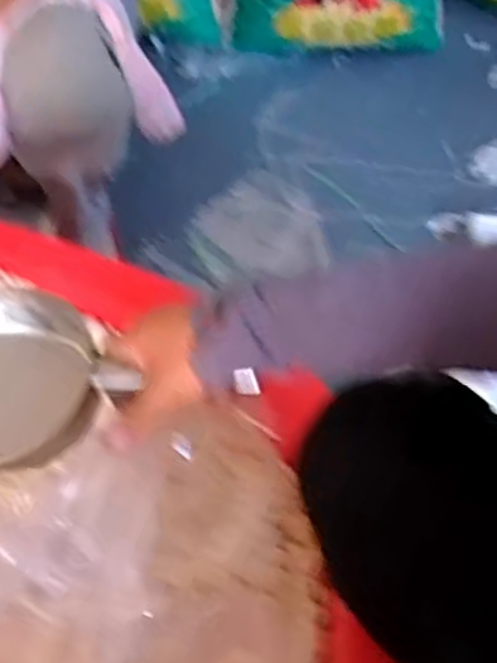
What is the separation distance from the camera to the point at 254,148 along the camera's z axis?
45.84 inches

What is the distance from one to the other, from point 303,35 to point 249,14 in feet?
0.30

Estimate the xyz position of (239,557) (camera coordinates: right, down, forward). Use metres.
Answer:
(-0.008, 0.185, 0.679)

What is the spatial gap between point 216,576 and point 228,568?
0.039 ft

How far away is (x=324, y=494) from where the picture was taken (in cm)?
55.0

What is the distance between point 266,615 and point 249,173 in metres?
0.66

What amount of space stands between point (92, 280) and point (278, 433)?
0.25 meters

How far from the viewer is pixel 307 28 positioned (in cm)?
120.3

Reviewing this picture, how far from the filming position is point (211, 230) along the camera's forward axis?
107.1cm

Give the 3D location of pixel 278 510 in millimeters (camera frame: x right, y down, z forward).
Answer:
(25, 149, 686)

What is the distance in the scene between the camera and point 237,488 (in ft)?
2.32

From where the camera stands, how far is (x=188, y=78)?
49.02 inches

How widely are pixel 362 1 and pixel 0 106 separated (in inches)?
25.07

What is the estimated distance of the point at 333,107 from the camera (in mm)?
1193

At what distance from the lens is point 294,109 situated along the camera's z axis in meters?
1.19

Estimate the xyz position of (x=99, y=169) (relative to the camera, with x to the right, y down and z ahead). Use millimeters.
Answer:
(-168, -182, 880)

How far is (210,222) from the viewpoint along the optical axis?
1076 millimetres
